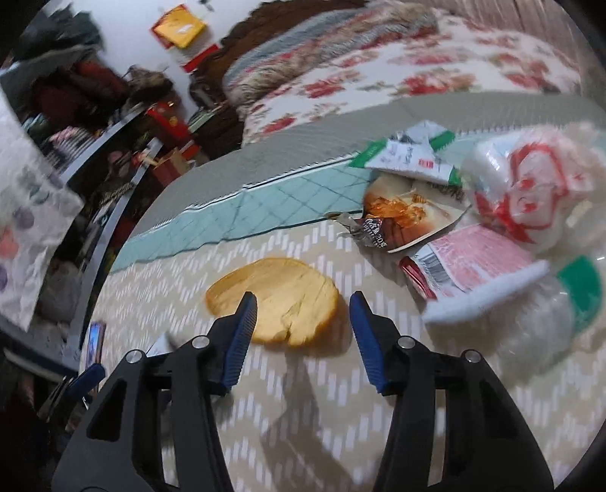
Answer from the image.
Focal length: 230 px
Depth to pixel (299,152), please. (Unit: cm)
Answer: It's about 30.1 cm away.
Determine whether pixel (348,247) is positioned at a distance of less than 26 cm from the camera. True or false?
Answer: true
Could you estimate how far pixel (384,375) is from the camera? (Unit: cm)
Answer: It's roughly 6.3 cm from the lens.
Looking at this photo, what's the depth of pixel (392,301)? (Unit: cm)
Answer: Roughly 13.4 cm.
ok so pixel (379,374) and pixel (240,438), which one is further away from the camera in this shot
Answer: Pixel (240,438) is the farther one.
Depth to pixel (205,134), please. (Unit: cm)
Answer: It's about 155.2 cm away.
